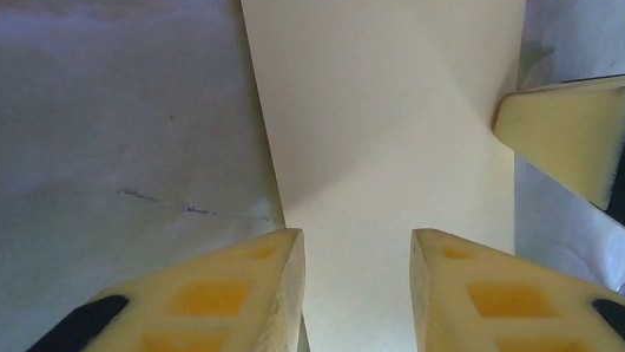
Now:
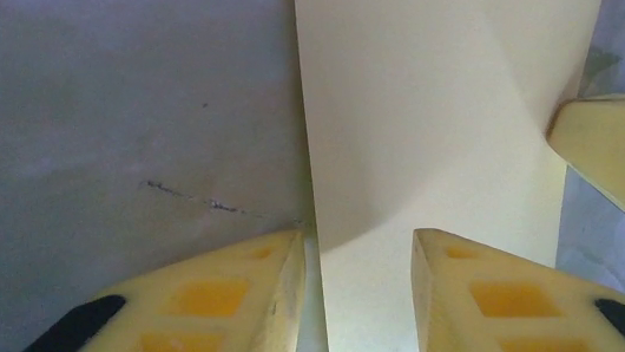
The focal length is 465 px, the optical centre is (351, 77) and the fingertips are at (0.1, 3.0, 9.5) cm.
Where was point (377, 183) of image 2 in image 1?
[339, 182]
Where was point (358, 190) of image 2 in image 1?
[321, 189]
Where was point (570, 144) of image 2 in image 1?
[513, 134]
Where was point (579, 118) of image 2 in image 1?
[518, 109]
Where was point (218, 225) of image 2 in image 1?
[193, 226]
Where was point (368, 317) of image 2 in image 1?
[343, 308]
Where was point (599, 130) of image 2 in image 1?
[536, 119]
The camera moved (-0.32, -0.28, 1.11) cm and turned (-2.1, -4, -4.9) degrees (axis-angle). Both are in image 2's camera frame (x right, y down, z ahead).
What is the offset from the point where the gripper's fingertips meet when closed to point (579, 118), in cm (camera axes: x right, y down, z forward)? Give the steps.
Match in image 1: (518, 109)
Lens distortion: small
Corrected for the turn = (518, 109) rotated by (2.1, 4, 4.9) degrees = (552, 108)
Parallax in x = 552 - 579 = -27 px
Pixels from centre = 552 - 351 = 201 px
Depth = (focal length × move right - pixels from centre × move ahead) / parallax = (465 × (-0.32) - 201 × 1.11) / (-27) = (-148.8 - 223.11) / (-27) = -371.91 / (-27) = 13.8 cm
Right of the camera = (x - centre x) × depth / focal length = (579 - 351) × 13.8 / 465 = 6.8 cm
Down from the camera = (y - centre y) × depth / focal length = (118 - 77) × 13.8 / 465 = 1.2 cm
From the fingertips = (right, down, depth) - fingertips = (6.8, 1.2, 13.8) - (0.1, 3.0, 9.5) = (6.7, -1.8, 4.3) cm
If I closed now, would that point be between the fingertips? no
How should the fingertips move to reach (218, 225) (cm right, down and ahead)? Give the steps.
Match in image 1: (193, 226)
Lens distortion: small
Corrected for the turn = (193, 226) rotated by (2.1, 4, 4.9) degrees = (219, 192)
Parallax in y = 192 - 225 = -33 px
Pixels from centre = 192 - 77 = 115 px
Depth = (focal length × move down - pixels from centre × move ahead) / parallax = (465 × (-0.28) - 115 × 1.11) / (-33) = (-130.2 - 127.65) / (-33) = -257.85 / (-33) = 7.8 cm
Right of the camera = (x - centre x) × depth / focal length = (218 - 351) × 7.8 / 465 = -2.2 cm
Down from the camera = (y - centre y) × depth / focal length = (225 - 77) × 7.8 / 465 = 2.5 cm
From the fingertips = (right, down, depth) - fingertips = (-2.2, 2.5, 7.8) - (0.1, 3.0, 9.5) = (-2.3, -0.5, -1.7) cm
If I closed now, would that point be between the fingertips? maybe
